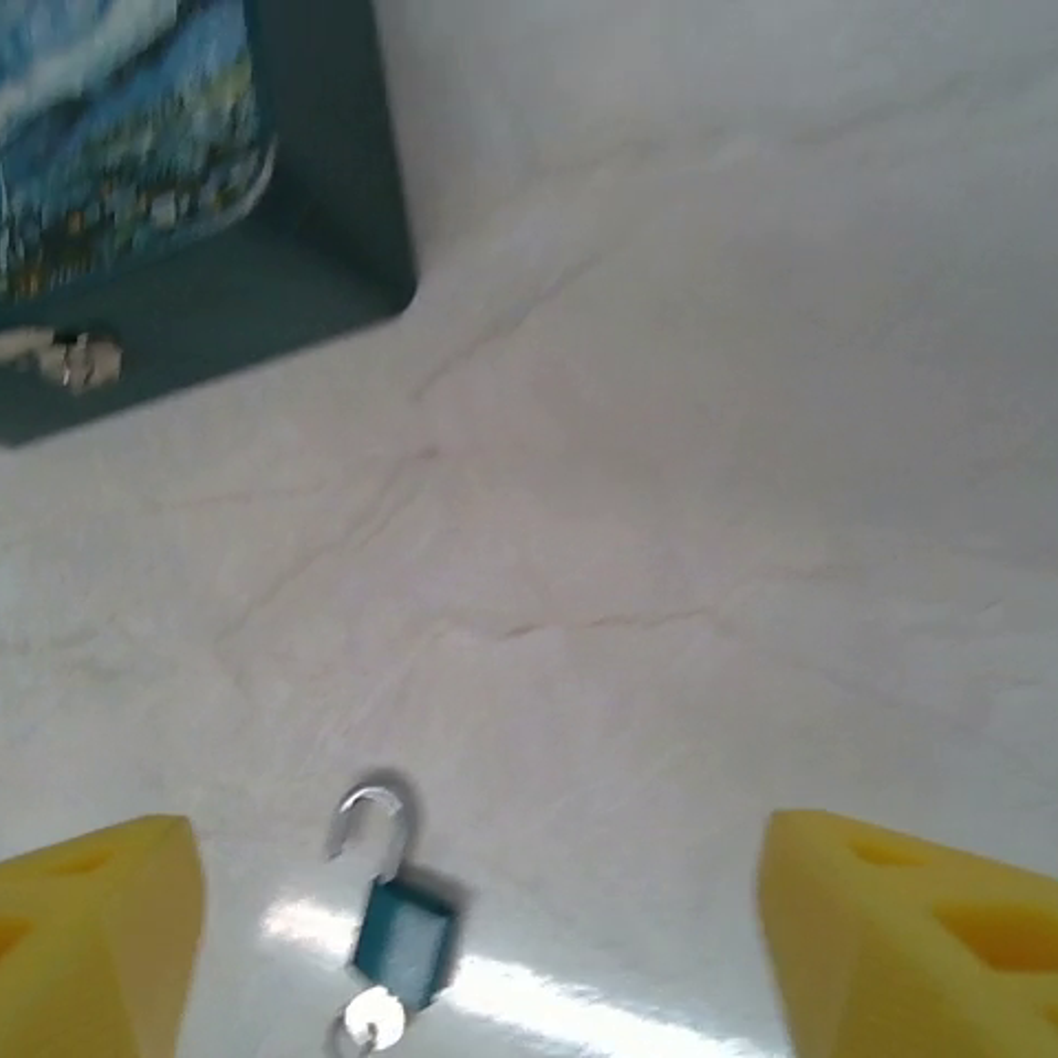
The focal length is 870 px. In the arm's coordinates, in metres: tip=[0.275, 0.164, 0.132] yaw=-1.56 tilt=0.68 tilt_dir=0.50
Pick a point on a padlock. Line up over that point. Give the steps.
Padlock: at (408, 935)
Where the gripper would land: (660, 737)
Offset right in the image ≈ -0.066 m
Offset up in the image ≈ -0.052 m
Image right, in the arm's axes = (cos(yaw), sin(yaw)) = (cos(-1.56), sin(-1.56)) = (0.011, -1.000)
Image up, in the arm's axes = (-sin(yaw), cos(yaw)) = (1.000, 0.011)
Move = offset right × image right + offset up × image up = -0.066 × (0.011, -1.000) + (-0.052) × (1.000, 0.011) = (-0.053, 0.065) m
Target = tip + move = (0.275, 0.164) + (-0.053, 0.065) = (0.222, 0.229) m
Distance to move = √((-0.053)² + 0.065²) = 0.084 m
Lined up to begin with (within 0.02 m)? 0.084 ≥ 0.02, so no
